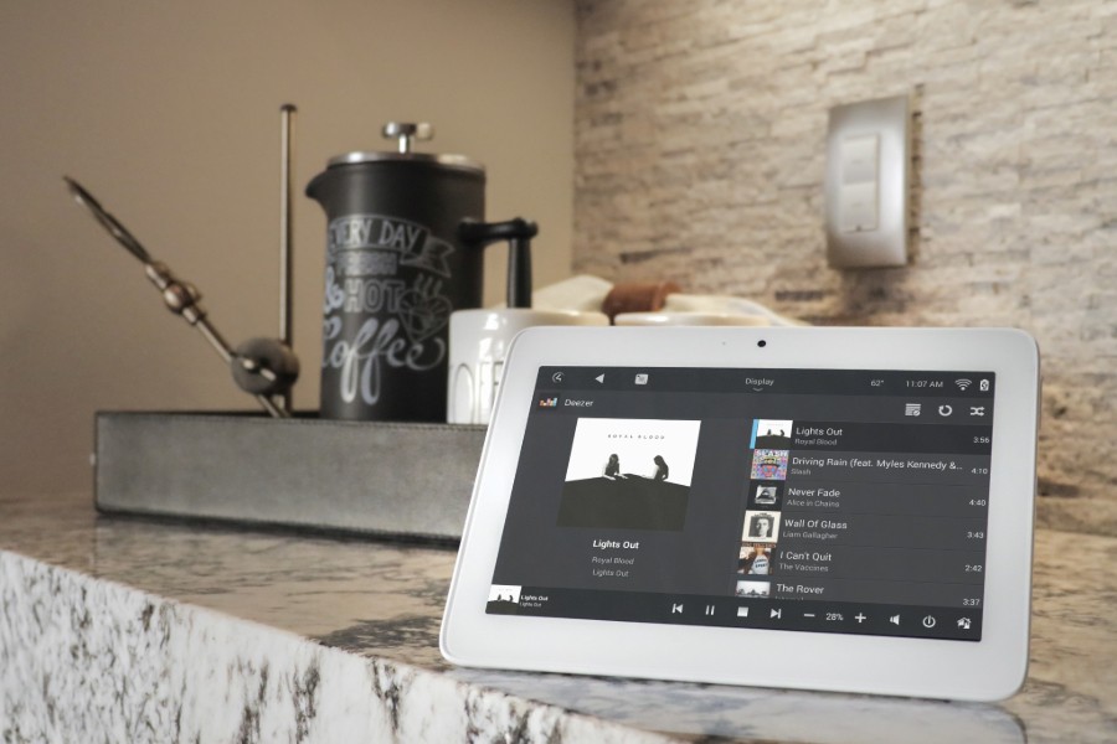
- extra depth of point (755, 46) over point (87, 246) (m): 0.2
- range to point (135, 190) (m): 1.5
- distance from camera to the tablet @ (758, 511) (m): 0.7
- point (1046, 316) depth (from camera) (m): 1.4
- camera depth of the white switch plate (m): 1.5
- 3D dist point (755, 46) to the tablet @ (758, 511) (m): 1.1
